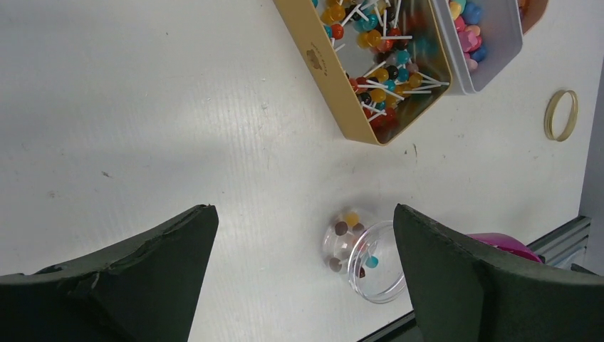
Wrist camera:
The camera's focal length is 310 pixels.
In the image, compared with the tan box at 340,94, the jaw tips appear lower.
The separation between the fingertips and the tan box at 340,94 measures 15.3 cm.
